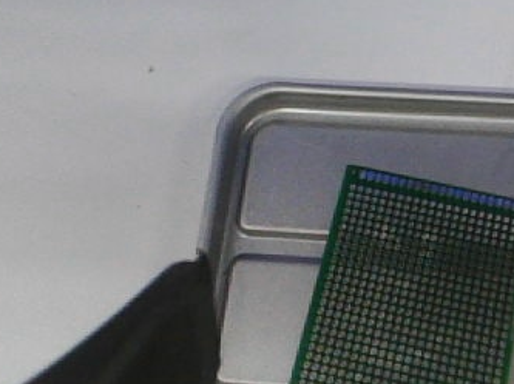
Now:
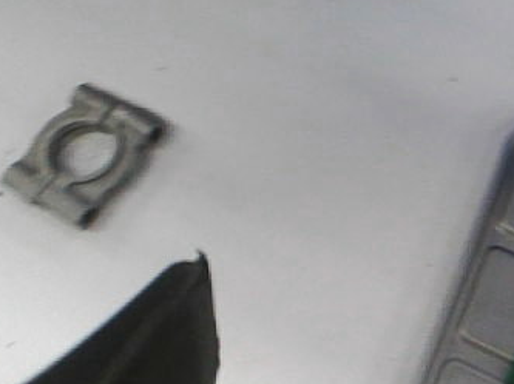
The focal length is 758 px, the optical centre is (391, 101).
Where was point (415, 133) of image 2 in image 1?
[118, 149]
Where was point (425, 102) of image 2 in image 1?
[123, 108]
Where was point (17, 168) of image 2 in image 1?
out of view
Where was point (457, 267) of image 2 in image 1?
hidden
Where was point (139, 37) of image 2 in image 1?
out of view
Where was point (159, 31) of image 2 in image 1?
out of view
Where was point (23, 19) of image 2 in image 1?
out of view
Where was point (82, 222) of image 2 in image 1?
out of view
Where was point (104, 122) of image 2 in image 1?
out of view
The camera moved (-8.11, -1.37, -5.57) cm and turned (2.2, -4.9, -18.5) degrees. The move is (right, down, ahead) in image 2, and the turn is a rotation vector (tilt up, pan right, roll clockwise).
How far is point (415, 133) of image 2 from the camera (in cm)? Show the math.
Match in image 1: (118, 149)
Lens distortion: small
With the camera's turn undone = (118, 149) rotated by (-2.2, 4.9, 18.5) degrees = (182, 99)
Shift in x = 182 - 415 = -233 px
Pixels from centre = 182 - 391 = -209 px
Depth = (focal length * move right - pixels from centre * move ahead) / shift = (758 * (-8.11) - (-209) * (-5.57)) / (-233) = (-6147.38 - 1164.13) / (-233) = -7311.51 / (-233) = 31.4 cm
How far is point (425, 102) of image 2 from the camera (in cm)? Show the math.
Match in image 1: (123, 108)
Lens distortion: small
With the camera's turn undone = (123, 108) rotated by (-2.2, 4.9, 18.5) degrees = (200, 63)
Shift in x = 200 - 425 = -225 px
Pixels from centre = 200 - 391 = -191 px
Depth = (focal length * move right - pixels from centre * move ahead) / shift = (758 * (-8.11) - (-191) * (-5.57)) / (-225) = (-6147.38 - 1063.87) / (-225) = -7211.25 / (-225) = 32.0 cm
